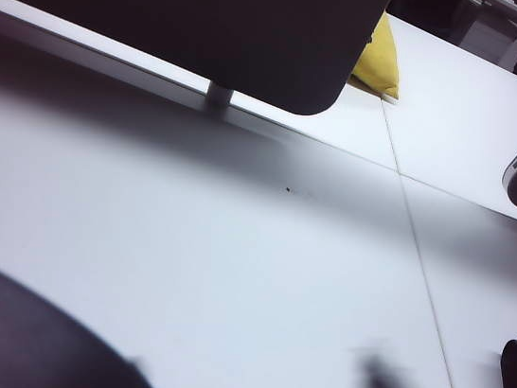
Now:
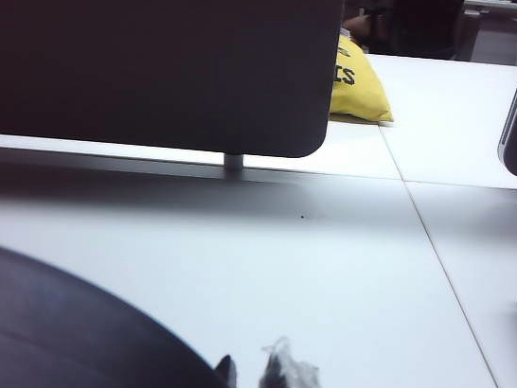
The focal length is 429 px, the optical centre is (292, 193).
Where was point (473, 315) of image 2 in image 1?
[454, 360]
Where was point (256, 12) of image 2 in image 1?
out of view
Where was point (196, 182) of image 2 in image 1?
[171, 107]
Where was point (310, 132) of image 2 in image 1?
[323, 90]
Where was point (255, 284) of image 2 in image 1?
[223, 265]
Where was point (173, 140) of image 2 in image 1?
[156, 47]
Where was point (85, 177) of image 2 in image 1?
[31, 58]
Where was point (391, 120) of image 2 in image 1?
[396, 97]
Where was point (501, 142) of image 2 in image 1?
[512, 165]
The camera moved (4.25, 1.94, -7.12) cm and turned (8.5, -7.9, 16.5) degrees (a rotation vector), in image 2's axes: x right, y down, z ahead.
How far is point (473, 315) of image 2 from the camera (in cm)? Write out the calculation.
Match in image 1: (454, 360)
Lens distortion: small
Without the rotation = (454, 360) rotated by (-8.5, 7.9, -16.5) degrees = (597, 382)
Shift in x = 597 − 473 = 124 px
Pixels from centre = 597 − 292 = 305 px
Depth = (focal length × move right − pixels from centre × move ahead) / shift = (429 × 4.25 − 305 × (-7.12)) / 124 = (1823.25 − (-2171.6)) / 124 = 3994.85 / 124 = 32.2 cm
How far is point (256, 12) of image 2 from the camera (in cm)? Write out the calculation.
Match in image 1: out of view, so can't triangulate
Depth ≈ 40.5 cm
